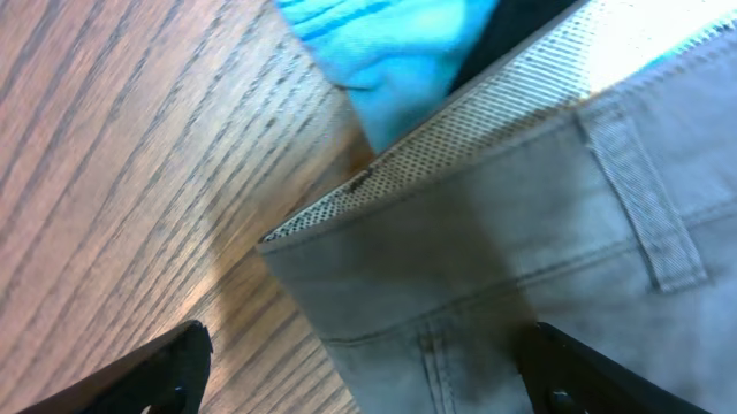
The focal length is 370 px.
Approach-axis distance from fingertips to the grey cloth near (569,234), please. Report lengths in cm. 1.6 cm
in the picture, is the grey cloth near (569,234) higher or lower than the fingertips higher
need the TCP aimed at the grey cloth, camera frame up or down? up
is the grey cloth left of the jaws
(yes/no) no
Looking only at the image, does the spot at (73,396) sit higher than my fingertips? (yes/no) no
